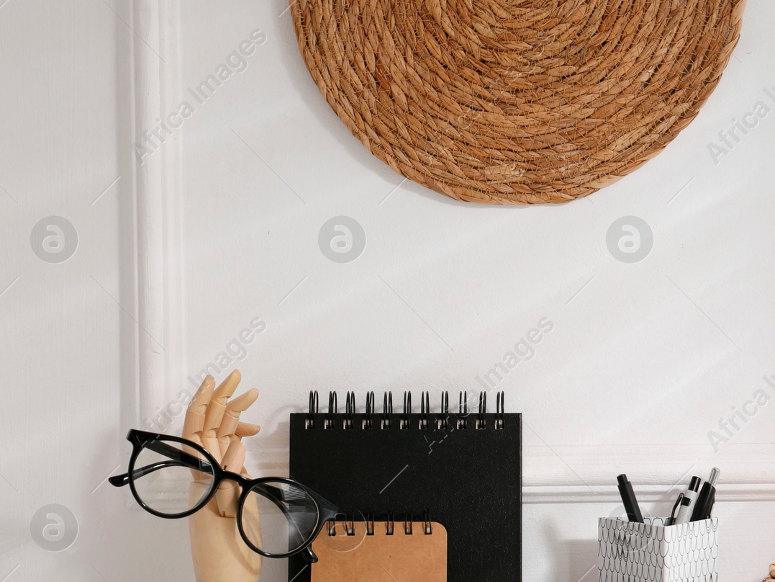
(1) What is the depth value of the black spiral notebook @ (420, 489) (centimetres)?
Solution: approximately 83cm
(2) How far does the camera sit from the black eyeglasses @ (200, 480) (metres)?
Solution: approximately 0.78m
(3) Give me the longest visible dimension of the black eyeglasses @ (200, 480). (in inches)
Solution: approximately 5in
